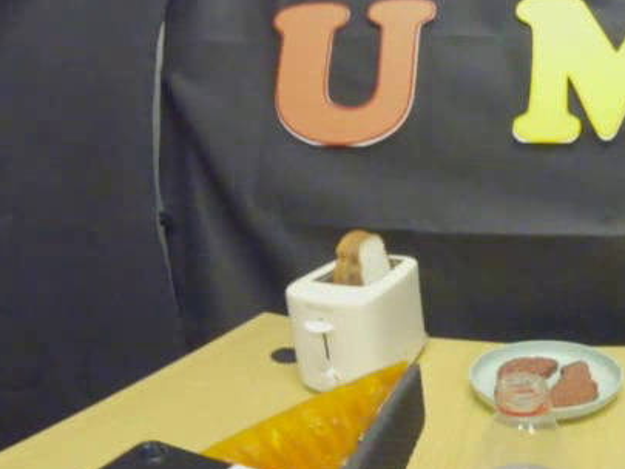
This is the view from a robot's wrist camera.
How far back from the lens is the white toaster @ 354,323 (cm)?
57.8 cm.
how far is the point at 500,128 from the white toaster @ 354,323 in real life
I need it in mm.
441 mm.
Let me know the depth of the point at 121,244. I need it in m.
0.974 m.
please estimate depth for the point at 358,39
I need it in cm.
86.0 cm.
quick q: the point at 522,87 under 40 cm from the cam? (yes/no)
No.
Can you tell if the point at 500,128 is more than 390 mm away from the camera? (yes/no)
Yes.
